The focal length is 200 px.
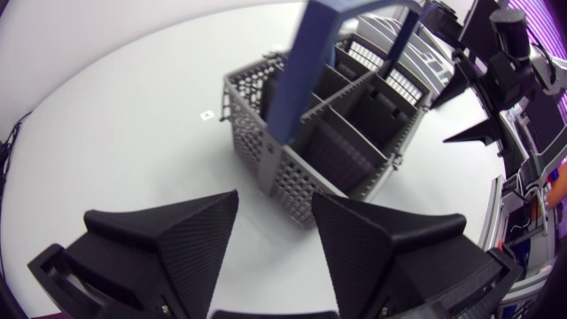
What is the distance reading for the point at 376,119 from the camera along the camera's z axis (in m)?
0.250

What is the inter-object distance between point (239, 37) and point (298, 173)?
0.386m

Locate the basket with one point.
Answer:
(328, 133)

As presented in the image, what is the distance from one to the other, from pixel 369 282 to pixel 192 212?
62mm

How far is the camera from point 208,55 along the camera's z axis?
0.364 m

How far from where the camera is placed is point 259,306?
0.161 m

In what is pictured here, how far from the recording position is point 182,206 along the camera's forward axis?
0.066m

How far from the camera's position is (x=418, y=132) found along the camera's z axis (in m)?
0.323

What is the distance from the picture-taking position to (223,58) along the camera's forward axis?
36.2 centimetres

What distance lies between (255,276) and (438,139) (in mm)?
422

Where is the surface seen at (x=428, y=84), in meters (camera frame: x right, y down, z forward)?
(0.383, -0.150, 0.379)

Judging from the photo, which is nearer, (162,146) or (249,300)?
(249,300)

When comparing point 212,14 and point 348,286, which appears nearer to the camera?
point 348,286

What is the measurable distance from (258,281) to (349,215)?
0.170 m

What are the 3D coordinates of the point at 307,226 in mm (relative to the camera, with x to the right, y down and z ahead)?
(36, 90, 207)

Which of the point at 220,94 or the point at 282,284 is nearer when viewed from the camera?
the point at 282,284

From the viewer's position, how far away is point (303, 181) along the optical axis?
0.499 ft

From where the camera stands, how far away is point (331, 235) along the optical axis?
0.078 metres
